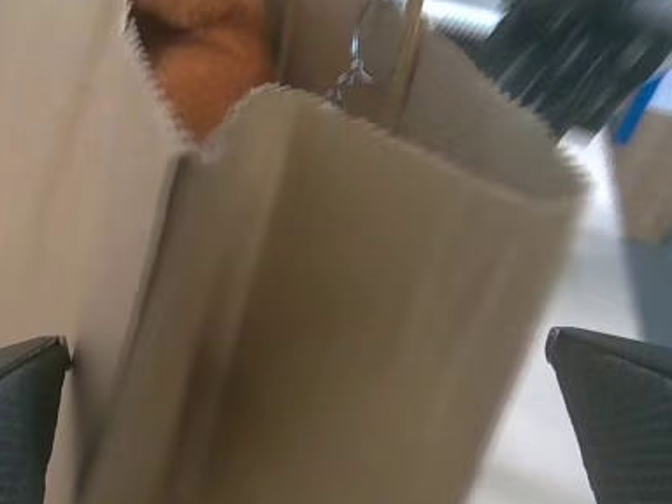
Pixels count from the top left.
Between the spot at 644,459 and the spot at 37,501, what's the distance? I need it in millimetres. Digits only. 72
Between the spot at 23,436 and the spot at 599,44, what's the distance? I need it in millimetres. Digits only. 195
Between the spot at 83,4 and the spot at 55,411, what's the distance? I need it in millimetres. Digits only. 56
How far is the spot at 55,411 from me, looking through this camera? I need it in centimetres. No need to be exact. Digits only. 9
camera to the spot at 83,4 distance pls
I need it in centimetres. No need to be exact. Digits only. 10
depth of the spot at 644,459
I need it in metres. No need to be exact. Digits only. 0.08
